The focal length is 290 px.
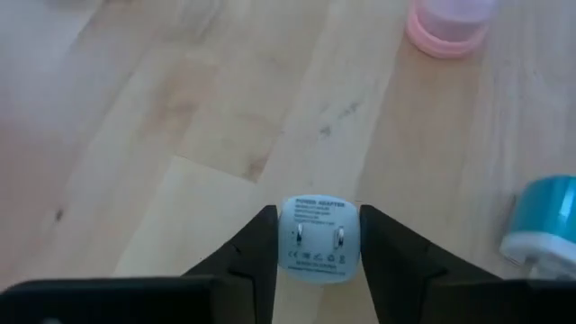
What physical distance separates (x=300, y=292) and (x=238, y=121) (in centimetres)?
9.0

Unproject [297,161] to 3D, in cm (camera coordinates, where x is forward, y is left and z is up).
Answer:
(14.7, -0.3, 0.2)

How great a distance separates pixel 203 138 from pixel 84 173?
63 mm

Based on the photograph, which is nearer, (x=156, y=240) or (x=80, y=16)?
(x=156, y=240)

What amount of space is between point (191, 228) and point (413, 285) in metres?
0.104

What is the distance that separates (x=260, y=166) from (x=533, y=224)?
118mm

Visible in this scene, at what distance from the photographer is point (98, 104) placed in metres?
0.161

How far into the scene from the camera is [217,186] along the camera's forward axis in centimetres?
14.4

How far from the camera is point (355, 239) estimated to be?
0.326 ft

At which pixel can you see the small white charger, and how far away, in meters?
[316, 239], 0.100 meters

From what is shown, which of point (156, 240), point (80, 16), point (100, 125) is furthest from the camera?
point (80, 16)

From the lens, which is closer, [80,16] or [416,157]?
[416,157]

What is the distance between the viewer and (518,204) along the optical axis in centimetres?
12.7

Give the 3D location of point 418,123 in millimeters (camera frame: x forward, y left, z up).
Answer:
(152, -67, 22)

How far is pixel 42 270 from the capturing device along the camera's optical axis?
0.436ft

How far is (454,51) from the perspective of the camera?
0.529 ft

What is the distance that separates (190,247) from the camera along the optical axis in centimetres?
13.5

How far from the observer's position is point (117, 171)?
0.485 ft
